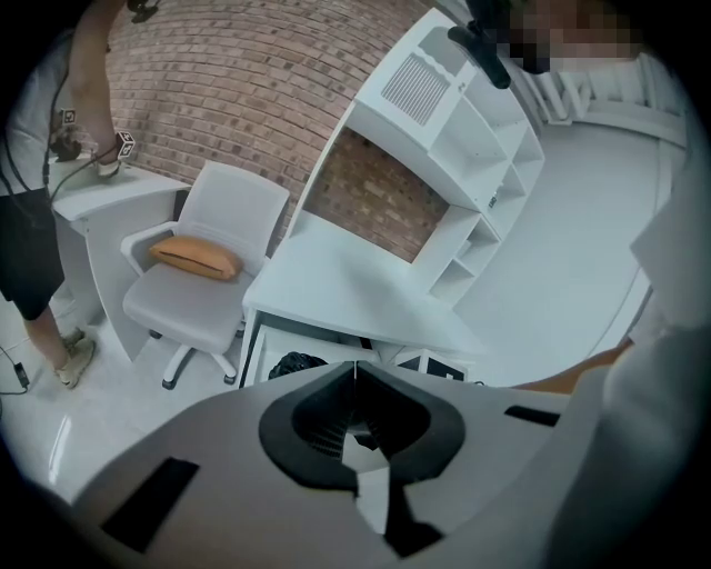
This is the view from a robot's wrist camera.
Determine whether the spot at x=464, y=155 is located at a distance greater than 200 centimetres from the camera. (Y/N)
N.
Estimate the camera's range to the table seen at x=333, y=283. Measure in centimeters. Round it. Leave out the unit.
44
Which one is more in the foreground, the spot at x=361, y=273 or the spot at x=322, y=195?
spot at x=361, y=273
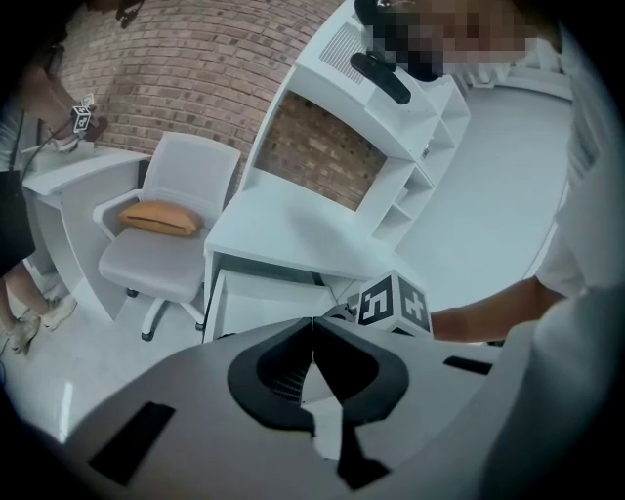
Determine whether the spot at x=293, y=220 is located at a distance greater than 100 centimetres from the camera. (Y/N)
N.
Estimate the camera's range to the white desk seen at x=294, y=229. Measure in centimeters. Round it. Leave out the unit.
44
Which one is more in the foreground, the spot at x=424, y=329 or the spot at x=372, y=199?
spot at x=424, y=329
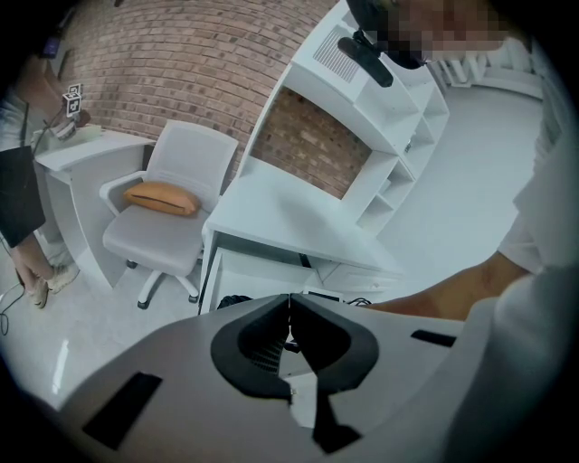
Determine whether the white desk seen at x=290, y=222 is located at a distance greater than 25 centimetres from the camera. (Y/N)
Y.
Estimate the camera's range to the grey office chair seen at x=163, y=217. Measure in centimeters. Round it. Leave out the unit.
53
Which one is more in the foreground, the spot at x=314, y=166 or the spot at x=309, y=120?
spot at x=309, y=120
